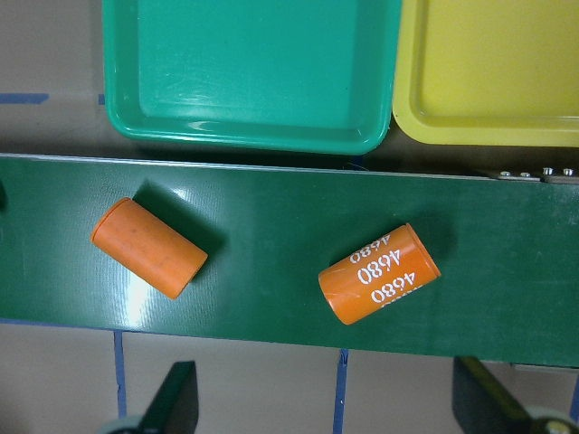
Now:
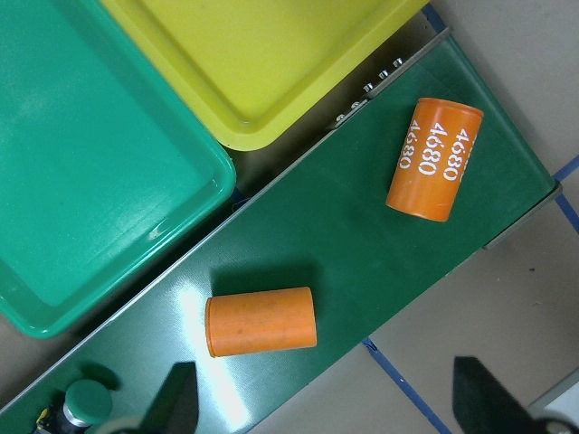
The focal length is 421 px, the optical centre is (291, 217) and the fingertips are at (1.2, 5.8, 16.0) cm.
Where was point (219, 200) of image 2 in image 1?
[346, 150]
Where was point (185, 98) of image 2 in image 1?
[400, 51]
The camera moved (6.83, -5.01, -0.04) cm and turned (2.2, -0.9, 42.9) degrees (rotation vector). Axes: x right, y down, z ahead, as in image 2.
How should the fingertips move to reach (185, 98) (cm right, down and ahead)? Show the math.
Same point in image 1: (400, 51)
Lens distortion: small
With the camera's turn undone = (400, 51) rotated by (-2.2, 0.9, -42.9) degrees = (270, 36)
Parallax in x = 270 - 185 = 85 px
Pixels from centre = 270 - 291 = -21 px
Depth = (focal length × move right - pixels from centre × move ahead) / parallax = (421 × 6.83 - (-21) × (-0.04)) / 85 = (2875.43 - 0.84) / 85 = 2874.59 / 85 = 33.8 cm
Right of the camera = (x - centre x) × depth / focal length = (185 - 291) × 33.8 / 421 = -8.5 cm
Down from the camera = (y - centre y) × depth / focal length = (98 - 217) × 33.8 / 421 = -9.6 cm
From the fingertips = (right, down, depth) - fingertips = (-8.5, -9.6, 33.8) - (1.2, 5.8, 16.0) = (-9.7, -15.4, 17.8) cm
Between the fingers? no
